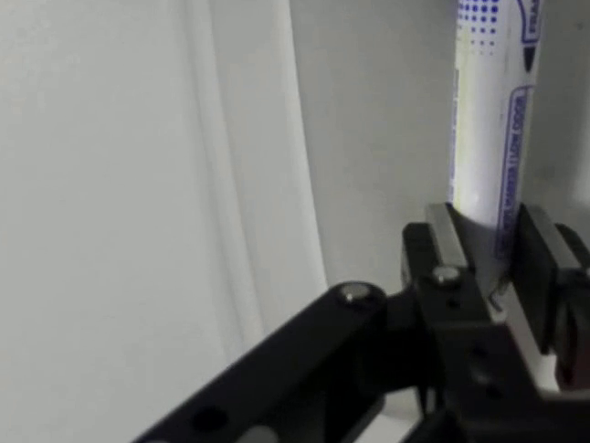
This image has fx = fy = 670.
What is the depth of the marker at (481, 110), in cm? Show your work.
True span: about 1.8 cm
Endpoints: (452, 108), (530, 114)
Span in the image = sqrt((530 - 452)^2 + (114 - 108)^2) = 78 px
Depth = focal length * true span / span in the image = 670 * 1.8 / 78 = 15.5 cm
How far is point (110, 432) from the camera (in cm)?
20.9
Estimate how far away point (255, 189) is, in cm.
18.5
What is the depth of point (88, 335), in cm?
19.8
